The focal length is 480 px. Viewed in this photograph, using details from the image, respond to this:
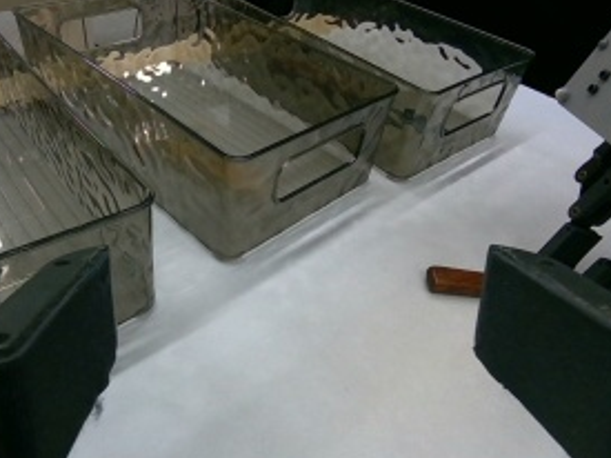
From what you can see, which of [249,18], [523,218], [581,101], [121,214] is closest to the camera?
[121,214]

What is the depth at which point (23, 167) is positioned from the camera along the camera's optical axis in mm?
324

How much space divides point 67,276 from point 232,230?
0.633 feet

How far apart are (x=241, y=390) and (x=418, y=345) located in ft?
0.332

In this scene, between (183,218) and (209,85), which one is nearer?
(183,218)

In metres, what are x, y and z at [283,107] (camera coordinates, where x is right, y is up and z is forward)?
(-0.020, 0.106, 0.422)

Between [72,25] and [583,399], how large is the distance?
1.452ft

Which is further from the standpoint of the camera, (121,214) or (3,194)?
(3,194)

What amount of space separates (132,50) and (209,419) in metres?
0.367

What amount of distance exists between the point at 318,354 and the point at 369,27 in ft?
1.310

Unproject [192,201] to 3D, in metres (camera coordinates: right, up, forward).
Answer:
(-0.068, 0.017, 0.284)

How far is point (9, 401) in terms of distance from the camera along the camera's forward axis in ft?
0.194

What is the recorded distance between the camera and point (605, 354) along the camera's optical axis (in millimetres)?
71

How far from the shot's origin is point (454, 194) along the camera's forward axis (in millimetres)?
387

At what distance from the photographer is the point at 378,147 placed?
38.6cm

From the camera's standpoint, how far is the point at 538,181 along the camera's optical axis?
16.59 inches

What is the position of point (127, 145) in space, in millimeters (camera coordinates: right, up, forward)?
(-119, 56, 312)

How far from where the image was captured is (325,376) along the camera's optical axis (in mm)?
243

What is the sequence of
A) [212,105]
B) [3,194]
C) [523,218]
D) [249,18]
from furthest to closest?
[212,105] → [249,18] → [523,218] → [3,194]

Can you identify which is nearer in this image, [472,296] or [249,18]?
[472,296]

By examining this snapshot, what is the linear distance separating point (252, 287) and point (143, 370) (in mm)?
79

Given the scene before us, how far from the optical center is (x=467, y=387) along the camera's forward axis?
0.253 metres

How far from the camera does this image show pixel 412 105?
0.347 m
